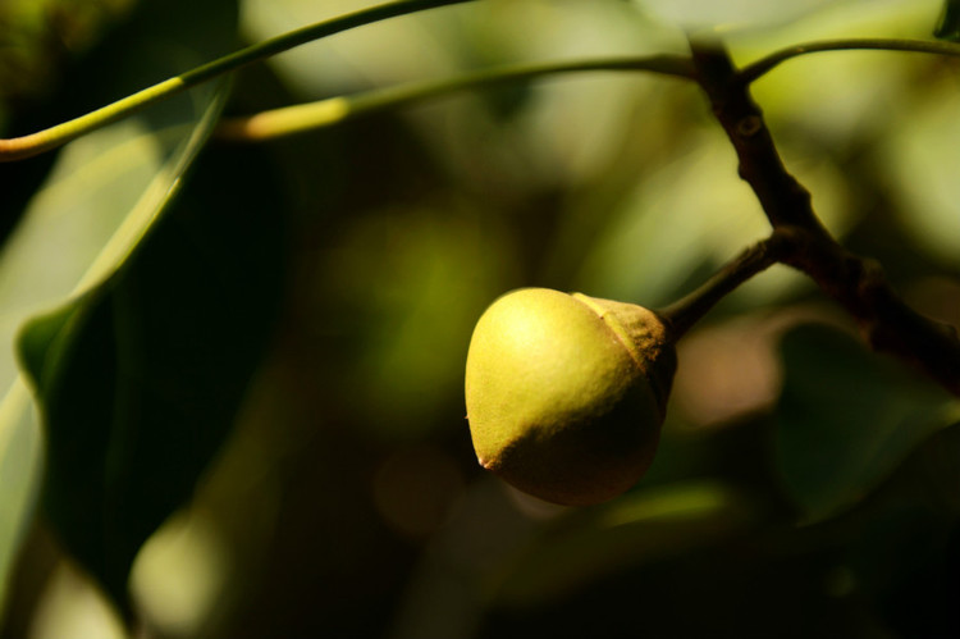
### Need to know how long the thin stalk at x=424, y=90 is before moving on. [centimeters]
5.5

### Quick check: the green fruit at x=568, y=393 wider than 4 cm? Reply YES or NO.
NO

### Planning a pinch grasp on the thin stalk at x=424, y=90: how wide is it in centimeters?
0.2

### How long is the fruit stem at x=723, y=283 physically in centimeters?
1.3

